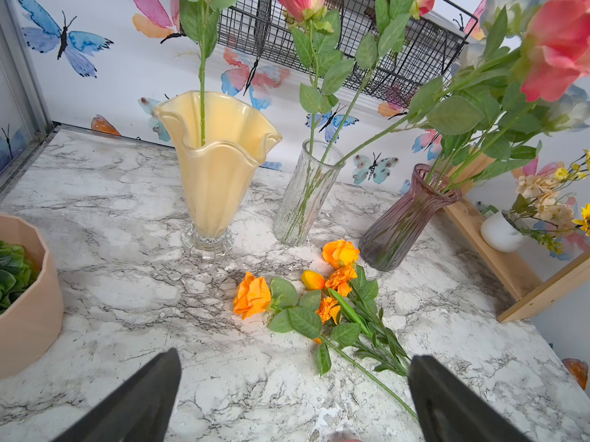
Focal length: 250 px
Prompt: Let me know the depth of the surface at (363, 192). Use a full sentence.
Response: The surface at (363, 192) has a depth from the camera of 74.6 cm.

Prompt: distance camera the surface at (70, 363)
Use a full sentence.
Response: The surface at (70, 363) sits 28.3 cm from the camera.

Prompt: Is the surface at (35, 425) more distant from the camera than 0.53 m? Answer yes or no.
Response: No.

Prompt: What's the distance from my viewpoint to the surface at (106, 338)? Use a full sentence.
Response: Along the camera's viewing axis, the surface at (106, 338) is 30.9 cm out.

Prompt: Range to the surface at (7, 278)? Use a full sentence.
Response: The z-distance from the camera to the surface at (7, 278) is 23.1 cm.

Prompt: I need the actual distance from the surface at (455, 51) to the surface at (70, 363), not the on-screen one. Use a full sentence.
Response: As the crow flies, the surface at (455, 51) to the surface at (70, 363) is 87.0 cm.

